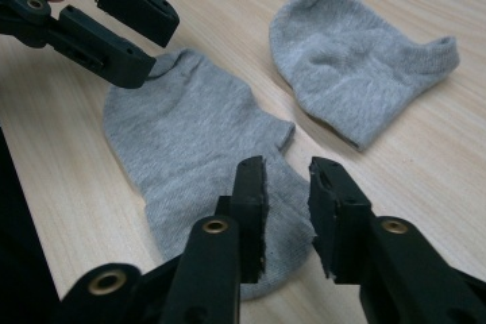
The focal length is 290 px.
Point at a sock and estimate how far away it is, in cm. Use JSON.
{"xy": [186, 124], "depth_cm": 16.3}
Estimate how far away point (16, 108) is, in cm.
18.5
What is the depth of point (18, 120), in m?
0.18
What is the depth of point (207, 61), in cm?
18.3
